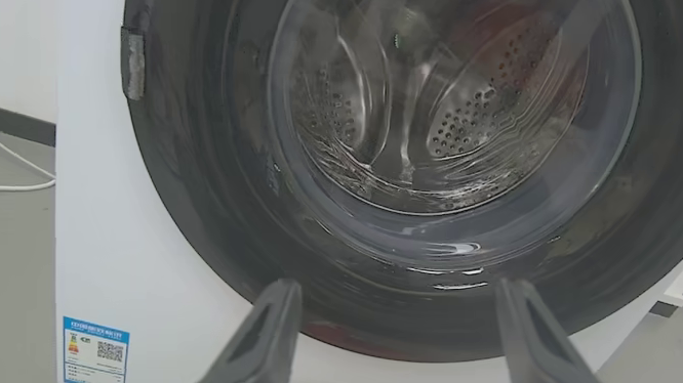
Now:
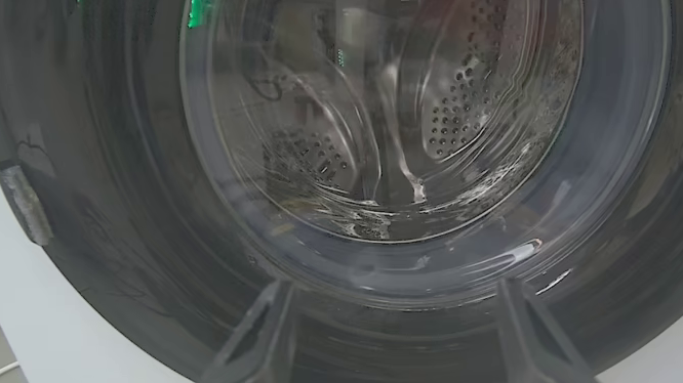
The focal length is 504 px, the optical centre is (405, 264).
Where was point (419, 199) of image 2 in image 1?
[406, 180]
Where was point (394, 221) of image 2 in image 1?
[380, 189]
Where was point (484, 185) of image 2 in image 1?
[461, 190]
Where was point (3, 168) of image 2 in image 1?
[131, 33]
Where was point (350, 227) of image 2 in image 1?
[346, 180]
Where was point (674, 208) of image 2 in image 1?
[586, 256]
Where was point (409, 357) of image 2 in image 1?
[358, 292]
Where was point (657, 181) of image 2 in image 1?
[582, 233]
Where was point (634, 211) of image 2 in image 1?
[558, 248]
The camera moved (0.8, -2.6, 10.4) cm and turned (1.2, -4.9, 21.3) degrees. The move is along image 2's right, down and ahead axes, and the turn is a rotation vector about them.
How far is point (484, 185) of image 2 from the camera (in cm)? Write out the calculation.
Match in image 1: (461, 190)
Lens distortion: small
Corrected for the turn = (461, 190) rotated by (-1.2, 4.9, -21.3) degrees = (475, 176)
Shift in x = 475 - 484 = -9 px, too small to triangulate
Depth by eye: about 41.3 cm
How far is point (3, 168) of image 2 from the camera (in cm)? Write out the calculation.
Match in image 1: (131, 33)
Lens distortion: too large to triangulate
Depth by eye: about 25.8 cm
